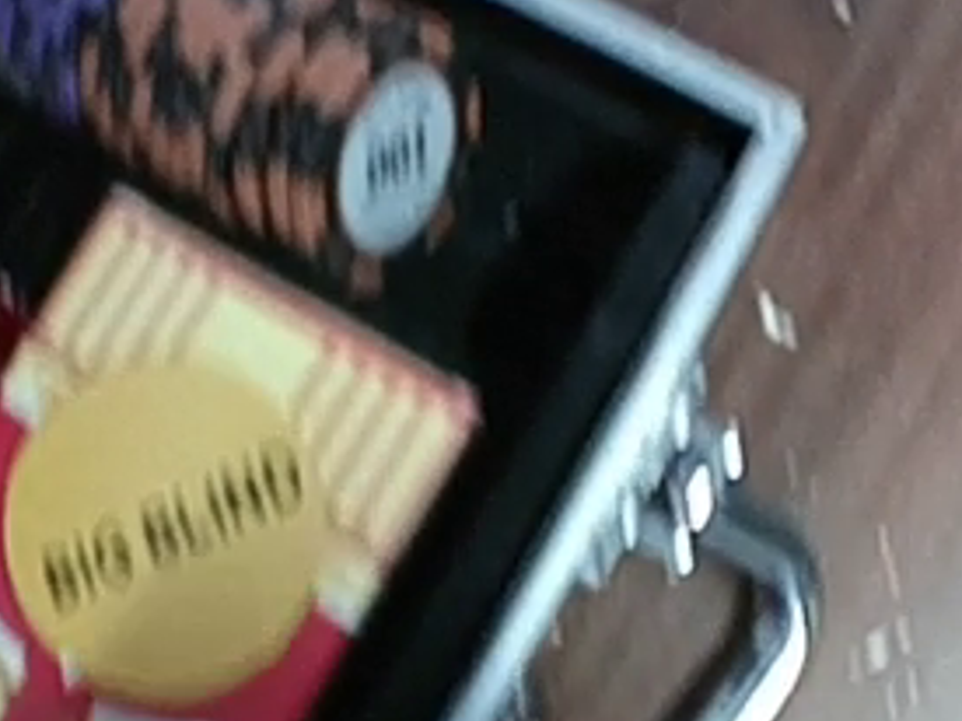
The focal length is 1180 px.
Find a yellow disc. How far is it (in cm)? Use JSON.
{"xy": [166, 509], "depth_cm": 15.4}
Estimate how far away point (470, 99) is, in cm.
17.6
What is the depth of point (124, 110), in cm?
15.7
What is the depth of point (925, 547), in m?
0.183
